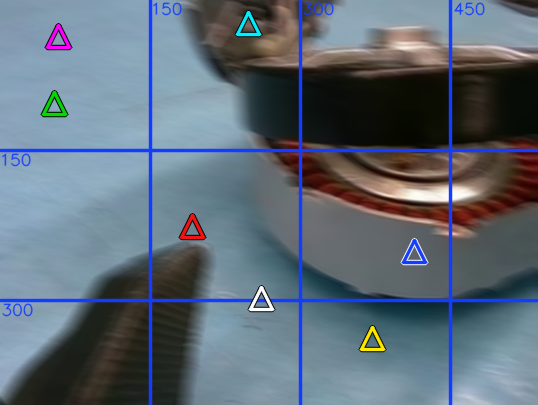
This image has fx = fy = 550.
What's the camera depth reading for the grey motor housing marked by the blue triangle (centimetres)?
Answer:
12.0 centimetres
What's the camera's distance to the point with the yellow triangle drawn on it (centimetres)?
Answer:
13.4 centimetres
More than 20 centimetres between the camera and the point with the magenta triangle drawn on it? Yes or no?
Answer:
Yes
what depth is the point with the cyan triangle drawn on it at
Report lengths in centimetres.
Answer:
14.8 centimetres
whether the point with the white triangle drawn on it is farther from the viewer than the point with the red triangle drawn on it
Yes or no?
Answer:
No
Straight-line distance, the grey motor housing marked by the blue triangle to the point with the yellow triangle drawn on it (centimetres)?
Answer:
2.7 centimetres
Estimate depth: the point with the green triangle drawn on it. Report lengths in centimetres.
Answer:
22.4 centimetres
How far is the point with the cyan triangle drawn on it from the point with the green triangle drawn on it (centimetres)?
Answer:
10.9 centimetres
